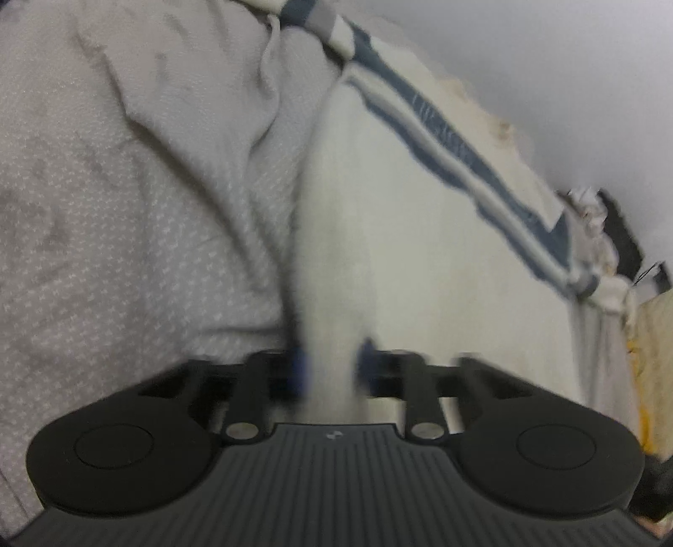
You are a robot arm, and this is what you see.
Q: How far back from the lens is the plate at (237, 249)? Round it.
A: Plate not visible.
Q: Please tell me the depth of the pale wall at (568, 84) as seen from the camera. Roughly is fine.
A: About 824 mm.
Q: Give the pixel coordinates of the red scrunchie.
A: Red scrunchie not visible.
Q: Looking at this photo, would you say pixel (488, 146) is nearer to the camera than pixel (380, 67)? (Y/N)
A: N.
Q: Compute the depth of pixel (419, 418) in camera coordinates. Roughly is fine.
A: About 65 mm.
